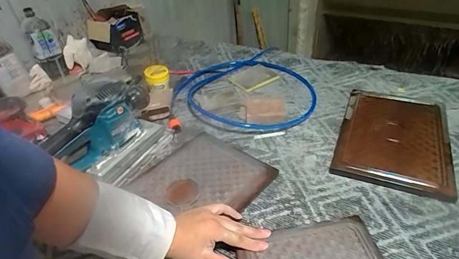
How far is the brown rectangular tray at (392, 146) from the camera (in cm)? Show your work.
Opposite edges: (332, 157), (457, 189)
Actual span ≈ 27.9 cm
Span in the image = √((457 − 332)² + (189 − 157)²) = 129 px
Focal length ≈ 310 px
Distance from the camera = focal length × actual span ÷ span in the image = 310 × 27.9 ÷ 129 = 67.0 cm
